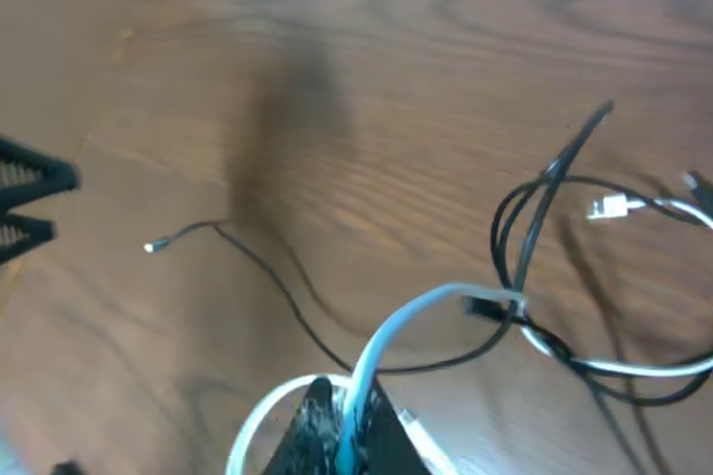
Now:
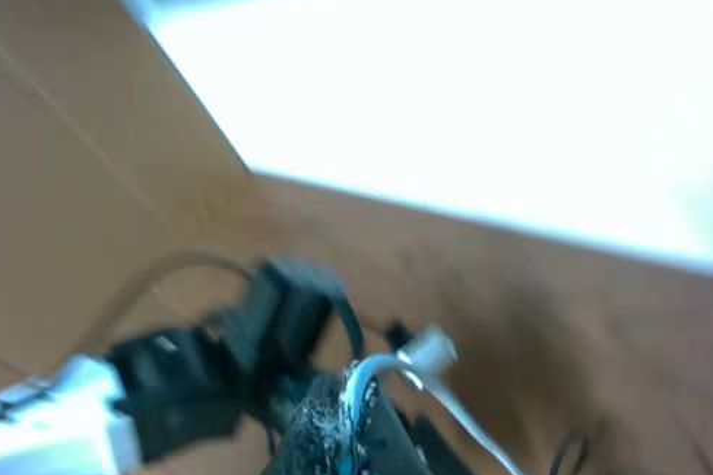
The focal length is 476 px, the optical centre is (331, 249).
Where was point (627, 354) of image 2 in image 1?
[711, 39]
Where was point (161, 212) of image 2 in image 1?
[71, 44]
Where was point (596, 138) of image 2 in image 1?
out of view
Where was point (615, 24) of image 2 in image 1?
out of view
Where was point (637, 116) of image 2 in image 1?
out of view
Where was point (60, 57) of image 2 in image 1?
out of view
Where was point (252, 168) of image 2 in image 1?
out of view
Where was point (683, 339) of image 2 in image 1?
out of view
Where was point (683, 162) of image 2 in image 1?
out of view
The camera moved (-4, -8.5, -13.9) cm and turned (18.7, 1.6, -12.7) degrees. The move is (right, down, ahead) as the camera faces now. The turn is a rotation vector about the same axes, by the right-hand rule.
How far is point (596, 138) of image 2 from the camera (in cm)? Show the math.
In image 1: out of view, so can't triangulate
Depth by eye ≈ 48.7 cm
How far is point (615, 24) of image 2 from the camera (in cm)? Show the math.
In image 1: out of view, so can't triangulate
Depth by eye ≈ 39.3 cm
